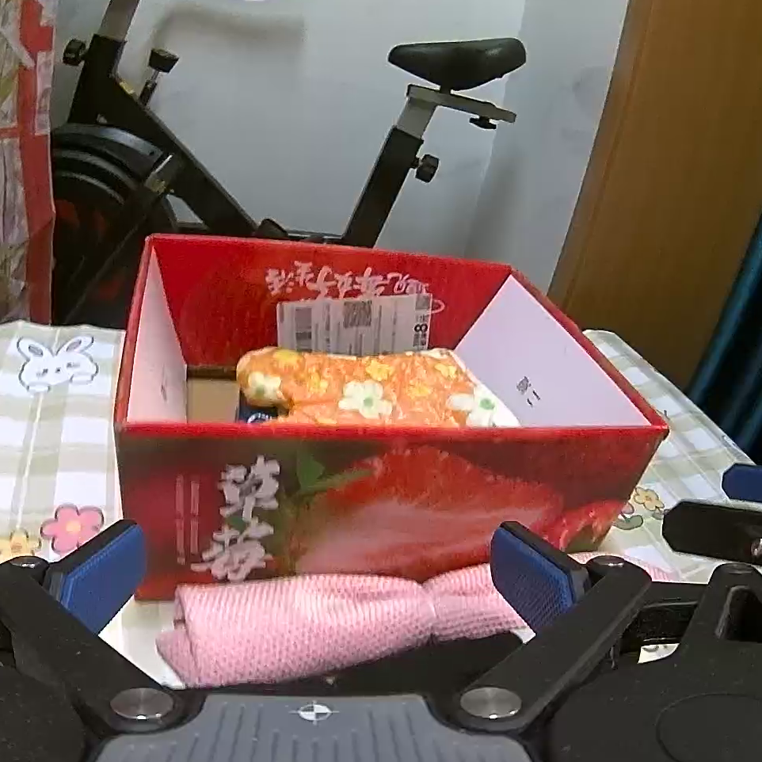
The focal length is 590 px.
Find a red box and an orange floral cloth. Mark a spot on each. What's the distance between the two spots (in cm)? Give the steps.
Red box: at (407, 501), depth ≈ 29.4 cm
Orange floral cloth: at (425, 386), depth ≈ 42.4 cm
Difference across the image ≈ 6.7 cm
Depth difference = 42.4 − 29.4 = 13.0 cm
Distance = √(difference across the image² + depth difference²) = √(6.7² + 13.0²) = 14.6 cm
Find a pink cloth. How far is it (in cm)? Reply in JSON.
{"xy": [297, 626], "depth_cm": 27.8}
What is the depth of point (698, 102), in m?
0.629
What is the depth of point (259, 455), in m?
0.259
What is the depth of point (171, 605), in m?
0.311
